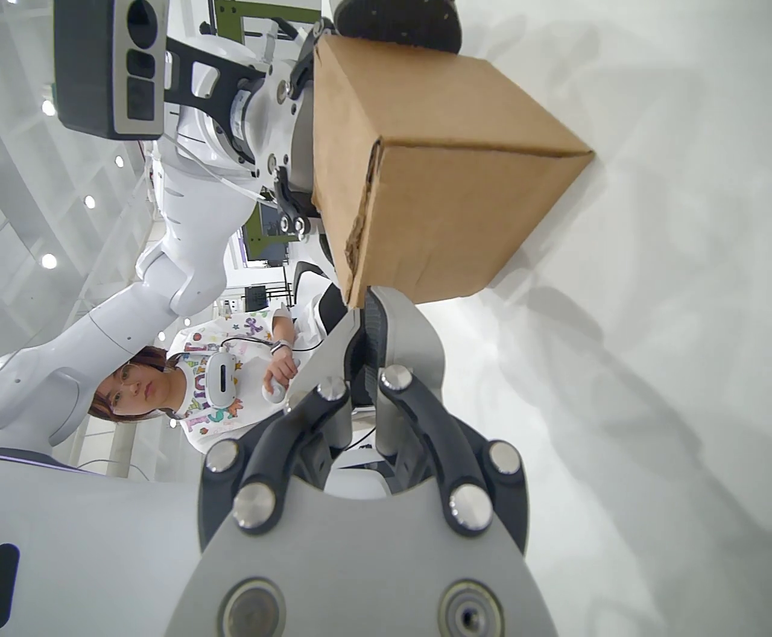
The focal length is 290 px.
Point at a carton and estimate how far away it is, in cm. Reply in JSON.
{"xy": [438, 164], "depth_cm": 9.0}
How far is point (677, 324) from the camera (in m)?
0.091
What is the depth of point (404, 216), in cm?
10.3
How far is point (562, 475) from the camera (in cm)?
14.4
